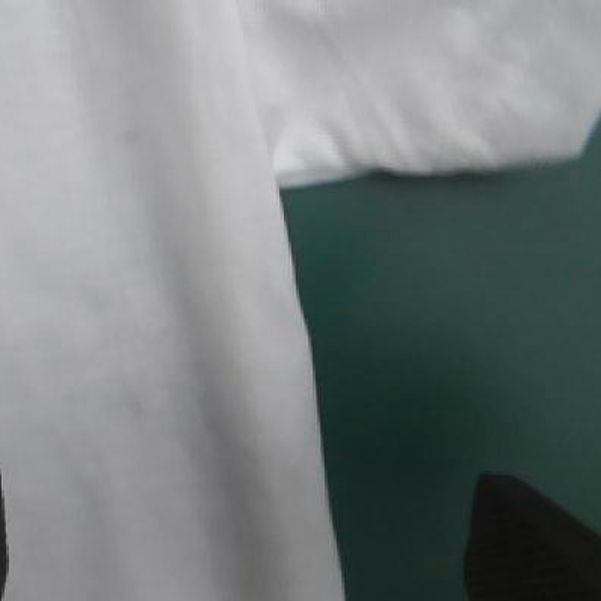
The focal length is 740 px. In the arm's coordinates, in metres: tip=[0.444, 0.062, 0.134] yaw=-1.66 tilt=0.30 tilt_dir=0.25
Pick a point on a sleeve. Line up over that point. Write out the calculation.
Sleeve: at (443, 91)
Going straight down, the gripper lands at: (256, 451)
Error right in the picture ≈ 0.038 m
Error up in the picture ≈ 0.080 m
Picture right, in the arm's axes = (cos(yaw), sin(yaw)) = (cos(-1.66), sin(-1.66)) = (-0.089, -0.996)
Picture up, in the arm's axes = (-sin(yaw), cos(yaw)) = (0.996, -0.089)
Move = error right · picture right + error up · picture up = 0.038 · (-0.089, -0.996) + 0.080 · (0.996, -0.089) = (0.076, -0.045) m
New position = tip + move = (0.444, 0.062) + (0.076, -0.045) = (0.520, 0.017) m
Distance to move = √(0.076² + (-0.045)²) = 0.088 m
Lined up before moving (within 0.02 m)? 0.088 ≥ 0.02, so no
